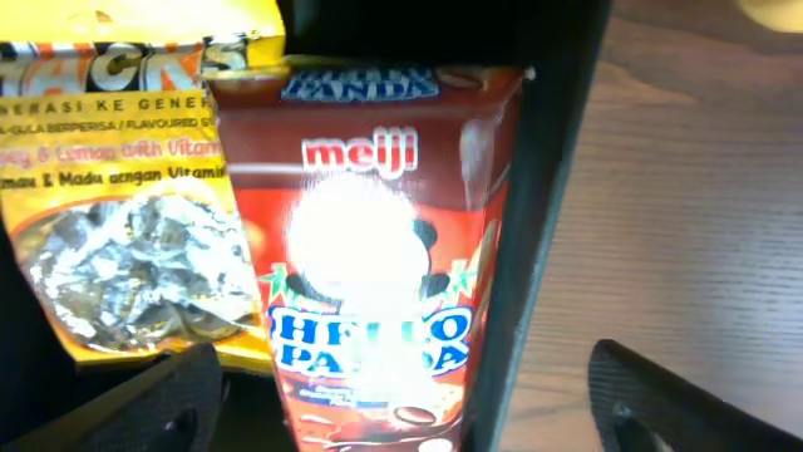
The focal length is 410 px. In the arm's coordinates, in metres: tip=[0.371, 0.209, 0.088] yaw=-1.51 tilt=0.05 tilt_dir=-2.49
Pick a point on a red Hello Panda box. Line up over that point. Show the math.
Red Hello Panda box: at (378, 289)
Spot straight below the gripper: (395, 323)
Error right in the picture ~ -0.004 m
Error up in the picture ~ 0.011 m
Picture right, in the arm's axes = (cos(yaw), sin(yaw)) = (cos(-1.51), sin(-1.51)) = (0.061, -0.998)
Picture up, in the arm's axes = (-sin(yaw), cos(yaw)) = (0.998, 0.061)
Move = error right * picture right + error up * picture up = -0.004 * (0.061, -0.998) + 0.011 * (0.998, 0.061) = (0.011, 0.005) m
Target = tip + move = (0.371, 0.209) + (0.011, 0.005) = (0.382, 0.214) m
Distance to move = sqrt(0.011**2 + 0.005**2) = 0.012 m
Lined up before the move (within 0.02 m)? 0.012 < 0.02, so yes
